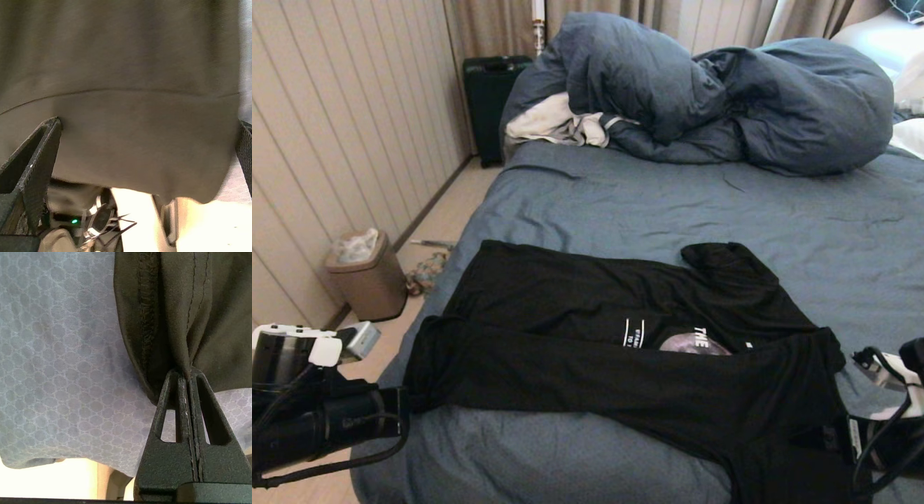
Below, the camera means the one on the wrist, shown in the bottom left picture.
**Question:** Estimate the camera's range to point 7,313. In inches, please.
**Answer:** 5.5 inches

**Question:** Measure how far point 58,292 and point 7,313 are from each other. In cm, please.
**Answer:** 3.4 centimetres

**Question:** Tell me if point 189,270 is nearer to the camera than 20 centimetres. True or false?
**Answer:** True

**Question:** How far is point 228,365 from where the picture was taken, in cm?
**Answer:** 13.4 centimetres

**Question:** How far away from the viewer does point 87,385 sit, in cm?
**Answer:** 13.7 centimetres

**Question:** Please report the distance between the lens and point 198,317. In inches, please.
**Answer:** 4.7 inches

